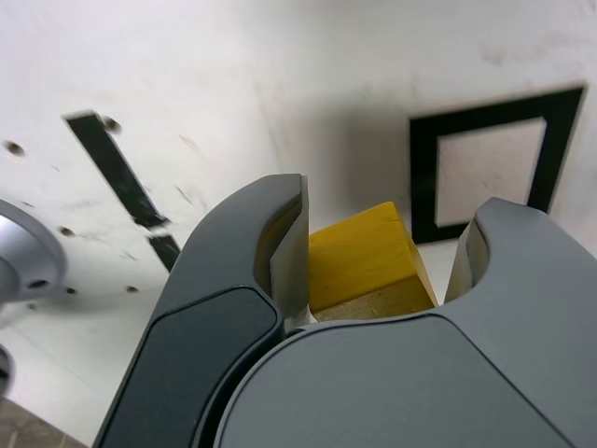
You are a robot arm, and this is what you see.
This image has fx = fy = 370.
What distance is the surface at (382,153) from the camera at in inches? Answer: 8.8 inches
What distance is the surface at (299,137) from the camera at in inches? Answer: 8.5 inches
What distance is the surface at (453,150) from the camera at in inches? Answer: 8.8 inches
What distance is the surface at (189,46) from the camera at in inches? Answer: 7.1 inches
What distance is the surface at (78,18) from the camera at in inches? Answer: 6.8 inches
What distance is the surface at (368,167) from the camera at in inches? Answer: 9.0 inches
